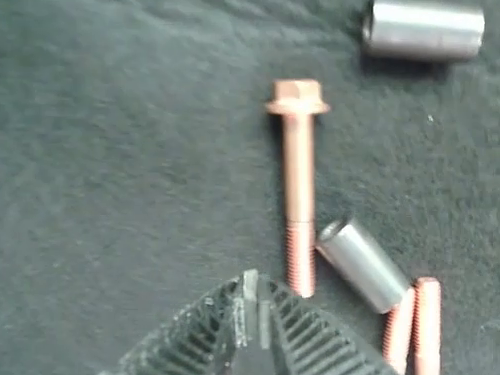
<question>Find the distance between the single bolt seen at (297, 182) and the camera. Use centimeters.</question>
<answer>Approximately 14.8 cm.</answer>
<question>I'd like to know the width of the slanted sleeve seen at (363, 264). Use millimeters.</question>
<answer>17 mm, roughly.</answer>
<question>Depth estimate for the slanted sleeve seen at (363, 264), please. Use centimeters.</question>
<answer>The slanted sleeve seen at (363, 264) sits about 15.0 cm away.</answer>
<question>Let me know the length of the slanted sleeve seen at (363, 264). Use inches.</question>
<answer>close to 1.4 in</answer>
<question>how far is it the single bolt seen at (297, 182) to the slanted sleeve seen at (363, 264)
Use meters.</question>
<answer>My estimate is 0.035 m.</answer>
